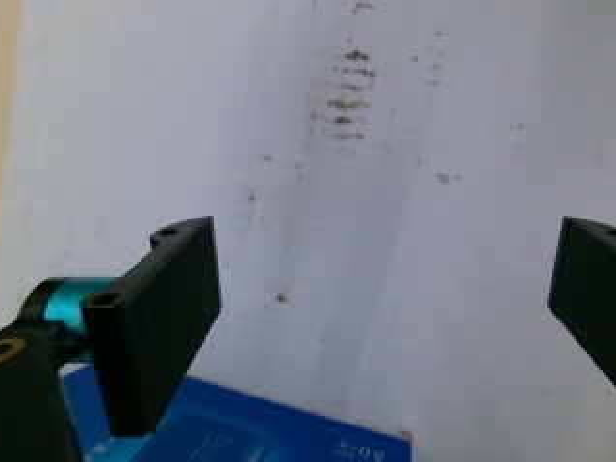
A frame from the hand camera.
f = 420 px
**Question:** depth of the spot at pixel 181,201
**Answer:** Looks like 32.5 centimetres.

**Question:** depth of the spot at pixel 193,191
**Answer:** Looks like 32.2 centimetres.

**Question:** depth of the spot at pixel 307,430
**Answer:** Looks like 29.1 centimetres.

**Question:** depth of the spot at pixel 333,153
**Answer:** Looks like 29.4 centimetres.

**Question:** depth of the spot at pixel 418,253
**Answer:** Looks like 28.6 centimetres.

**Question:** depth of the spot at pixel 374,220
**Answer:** Looks like 29.1 centimetres.

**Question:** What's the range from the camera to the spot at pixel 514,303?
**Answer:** Close to 27.4 centimetres.

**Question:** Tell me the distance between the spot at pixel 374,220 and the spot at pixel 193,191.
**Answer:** Around 13.7 centimetres.

